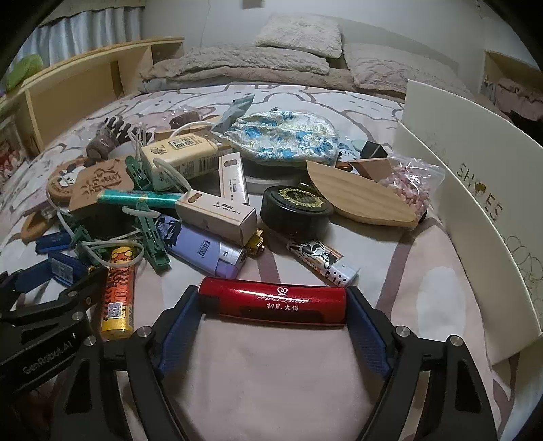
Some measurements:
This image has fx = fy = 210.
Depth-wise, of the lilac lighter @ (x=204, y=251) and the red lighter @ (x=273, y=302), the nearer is the red lighter.
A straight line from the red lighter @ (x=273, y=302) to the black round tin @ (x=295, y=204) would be 61 mm long.
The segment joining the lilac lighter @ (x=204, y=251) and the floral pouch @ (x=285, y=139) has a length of 121 mm.
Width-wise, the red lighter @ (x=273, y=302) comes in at 20 mm.
